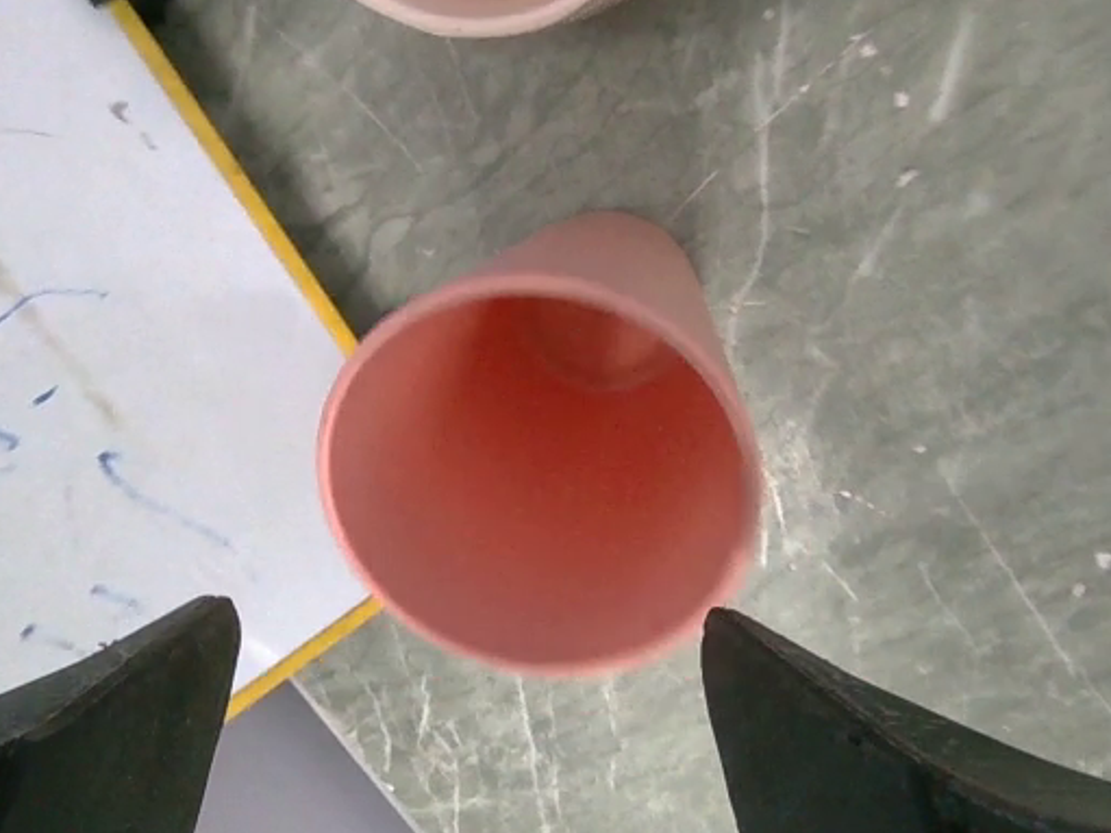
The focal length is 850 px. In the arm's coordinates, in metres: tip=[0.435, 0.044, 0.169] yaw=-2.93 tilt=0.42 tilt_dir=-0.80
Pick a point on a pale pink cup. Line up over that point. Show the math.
Pale pink cup: at (542, 468)
Spot straight below the gripper: (596, 341)
Error right in the picture: about -0.008 m
Error up in the picture: about -0.021 m
Picture right, in the arm's axes = (cos(yaw), sin(yaw)) = (cos(-2.93), sin(-2.93)) = (-0.978, -0.210)
Picture up, in the arm's axes = (-sin(yaw), cos(yaw)) = (0.210, -0.978)
Move = error right * picture right + error up * picture up = -0.008 * (-0.978, -0.210) + (-0.021) * (0.210, -0.978) = (0.003, 0.022) m
Target = tip + move = (0.435, 0.044) + (0.003, 0.022) = (0.438, 0.066) m
Length of the move = sqrt(0.003^2 + 0.022^2) = 0.022 m
Lined up already (within 0.02 m)? 0.022 >= 0.02, so no
